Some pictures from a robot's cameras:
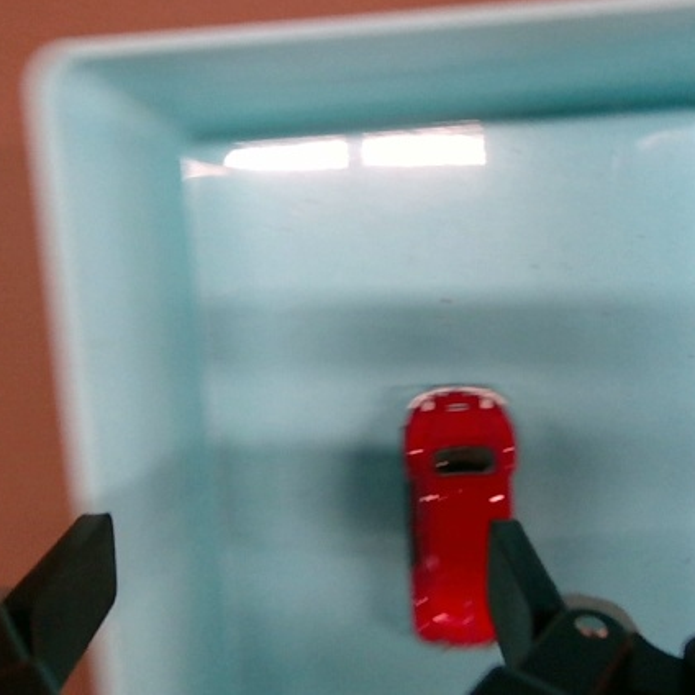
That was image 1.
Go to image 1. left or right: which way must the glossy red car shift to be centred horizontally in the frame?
Left.
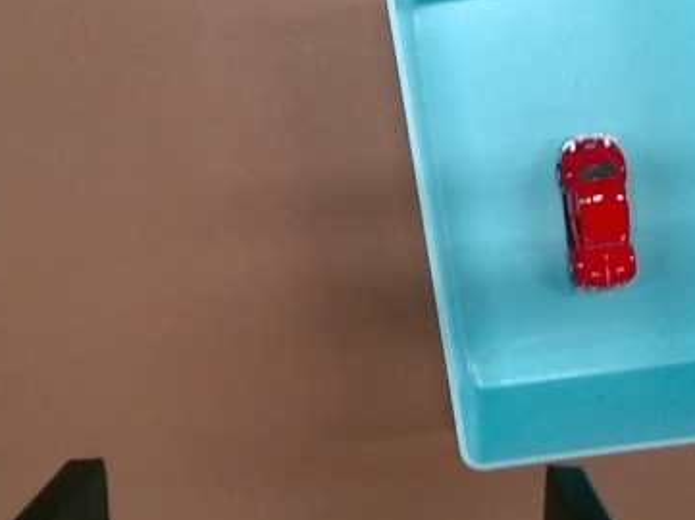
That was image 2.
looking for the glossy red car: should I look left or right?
Right.
